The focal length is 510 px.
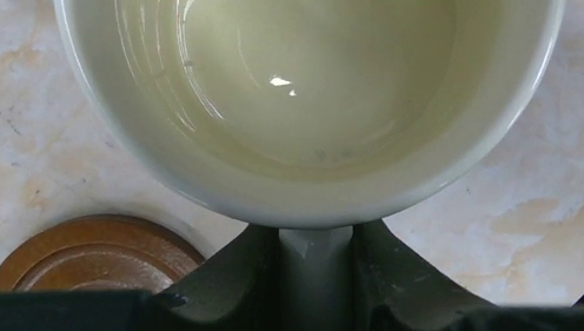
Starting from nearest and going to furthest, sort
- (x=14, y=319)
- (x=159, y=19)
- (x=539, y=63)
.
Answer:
(x=14, y=319)
(x=539, y=63)
(x=159, y=19)

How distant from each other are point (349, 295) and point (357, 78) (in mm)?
53

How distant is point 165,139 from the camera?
0.104 metres

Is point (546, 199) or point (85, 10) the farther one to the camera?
point (546, 199)

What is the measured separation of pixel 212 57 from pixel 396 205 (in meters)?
0.059

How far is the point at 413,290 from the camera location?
0.079 metres

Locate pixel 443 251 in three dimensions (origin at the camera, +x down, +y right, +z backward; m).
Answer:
(0.037, 0.066, -0.220)

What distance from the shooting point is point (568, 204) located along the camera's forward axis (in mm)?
214

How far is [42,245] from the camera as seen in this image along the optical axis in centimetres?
21.9

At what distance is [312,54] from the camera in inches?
5.02

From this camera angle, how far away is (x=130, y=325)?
0.122 ft

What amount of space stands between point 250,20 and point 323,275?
0.064 m

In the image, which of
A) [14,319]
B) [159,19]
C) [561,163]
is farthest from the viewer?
[561,163]

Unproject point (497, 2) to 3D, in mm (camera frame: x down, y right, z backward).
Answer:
(-35, 44, -106)

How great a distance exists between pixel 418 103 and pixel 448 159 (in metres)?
0.029

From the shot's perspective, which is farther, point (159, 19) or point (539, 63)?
point (159, 19)

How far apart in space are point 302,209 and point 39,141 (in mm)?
168

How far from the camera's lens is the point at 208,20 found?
0.410ft

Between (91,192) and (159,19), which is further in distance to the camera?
(91,192)

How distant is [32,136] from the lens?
224 mm

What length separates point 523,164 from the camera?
8.40 inches

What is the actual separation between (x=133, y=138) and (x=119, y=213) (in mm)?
139

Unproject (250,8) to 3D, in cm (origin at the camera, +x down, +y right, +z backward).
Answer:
(-3.9, -1.0, -12.7)
